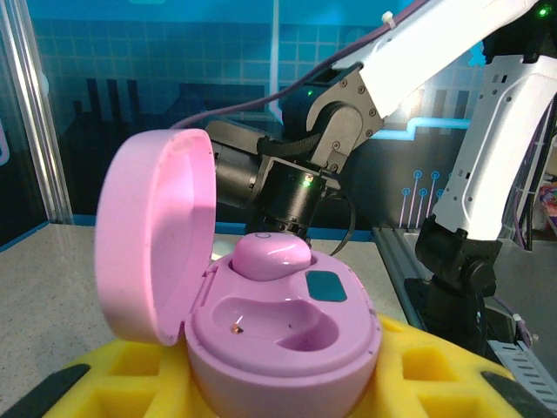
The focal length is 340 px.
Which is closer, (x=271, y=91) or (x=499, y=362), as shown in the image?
(x=499, y=362)

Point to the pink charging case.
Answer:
(278, 340)

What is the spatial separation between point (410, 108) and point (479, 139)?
32.1 centimetres

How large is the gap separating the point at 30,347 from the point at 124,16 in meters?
0.584

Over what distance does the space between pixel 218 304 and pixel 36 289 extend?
0.584 m

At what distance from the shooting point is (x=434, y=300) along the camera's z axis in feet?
1.467

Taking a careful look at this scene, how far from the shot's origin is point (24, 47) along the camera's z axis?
65.5cm

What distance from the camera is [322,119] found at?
10.72 inches

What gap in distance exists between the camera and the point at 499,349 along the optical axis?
0.423 meters

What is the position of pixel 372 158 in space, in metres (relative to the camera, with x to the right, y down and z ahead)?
(0.196, -0.103, 0.702)

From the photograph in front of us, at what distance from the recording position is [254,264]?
81 mm

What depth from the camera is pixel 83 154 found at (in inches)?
29.52

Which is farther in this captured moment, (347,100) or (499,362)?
(499,362)

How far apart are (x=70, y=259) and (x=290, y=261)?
0.643 metres

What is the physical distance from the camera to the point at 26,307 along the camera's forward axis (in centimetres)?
47.8

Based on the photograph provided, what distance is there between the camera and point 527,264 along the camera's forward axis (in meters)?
0.625

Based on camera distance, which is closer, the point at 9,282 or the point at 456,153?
the point at 9,282

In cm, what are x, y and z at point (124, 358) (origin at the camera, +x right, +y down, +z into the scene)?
(-3.0, 2.9, 6.5)
